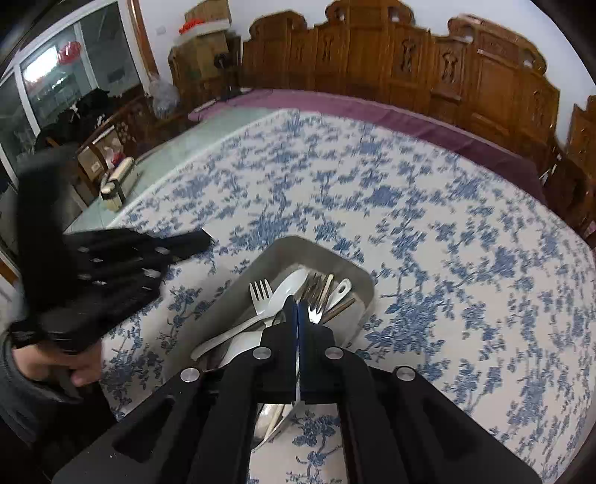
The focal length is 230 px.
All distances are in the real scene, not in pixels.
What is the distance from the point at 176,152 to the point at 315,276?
617 mm

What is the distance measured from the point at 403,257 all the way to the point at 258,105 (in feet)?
4.050

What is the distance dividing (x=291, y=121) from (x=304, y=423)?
2.244ft

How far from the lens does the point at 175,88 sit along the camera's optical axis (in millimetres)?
1272

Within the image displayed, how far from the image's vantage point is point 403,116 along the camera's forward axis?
32.36 inches

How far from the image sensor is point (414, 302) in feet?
0.782

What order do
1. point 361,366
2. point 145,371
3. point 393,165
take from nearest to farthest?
point 361,366
point 145,371
point 393,165

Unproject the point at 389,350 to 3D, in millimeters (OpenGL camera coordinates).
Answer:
(97, -104, -211)

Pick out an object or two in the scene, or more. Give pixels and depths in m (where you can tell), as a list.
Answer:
- white-handled utensil [341,289]: 0.248 m
- grey sleeve [22,395]
- tray [283,248]: 0.260 m
- white plastic fork [261,292]: 0.249 m
- glass door [56,86]

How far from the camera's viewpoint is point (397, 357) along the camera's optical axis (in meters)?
0.205

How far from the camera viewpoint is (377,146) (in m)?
0.453

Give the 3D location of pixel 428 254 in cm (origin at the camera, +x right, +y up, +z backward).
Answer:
(17.9, -0.4, -27.4)

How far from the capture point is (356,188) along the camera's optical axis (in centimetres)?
37.0

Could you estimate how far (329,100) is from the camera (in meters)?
1.014

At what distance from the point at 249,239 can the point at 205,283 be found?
0.296 ft

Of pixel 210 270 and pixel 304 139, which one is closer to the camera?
pixel 210 270

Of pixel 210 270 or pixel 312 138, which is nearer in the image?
pixel 210 270

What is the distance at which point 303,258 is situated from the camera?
0.900ft
